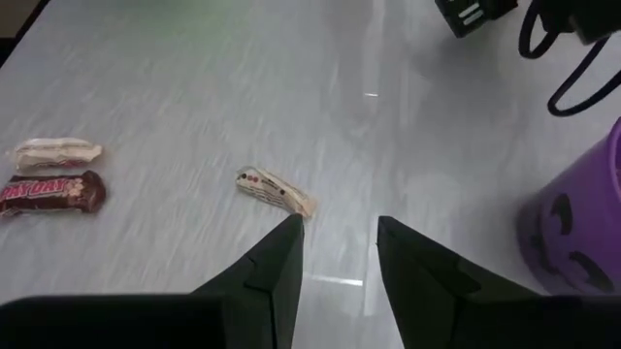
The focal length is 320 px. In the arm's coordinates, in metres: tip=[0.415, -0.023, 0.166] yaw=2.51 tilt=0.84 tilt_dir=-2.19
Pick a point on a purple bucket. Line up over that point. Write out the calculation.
Purple bucket: pixel (582, 223)
Spot straight below the gripper: (328, 292)
Gap right in the image: about 0.157 m
Gap up in the image: about 0.031 m
Image right, in the arm's axes = (cos(yaw), sin(yaw)) = (cos(2.51), sin(2.51)) = (-0.807, 0.590)
Image up, in the arm's axes = (-sin(yaw), cos(yaw)) = (-0.590, -0.807)
Move = gap right * image right + gap up * image up = 0.157 * (-0.807, 0.590) + 0.031 * (-0.590, -0.807) = (-0.145, 0.068) m
Target = tip + move = (0.415, -0.023) + (-0.145, 0.068) = (0.270, 0.045) m
Length of the move = sqrt((-0.145)^2 + 0.068^2) = 0.160 m
Lined up before moving (within 0.02 m)? 0.160 >= 0.02, so no
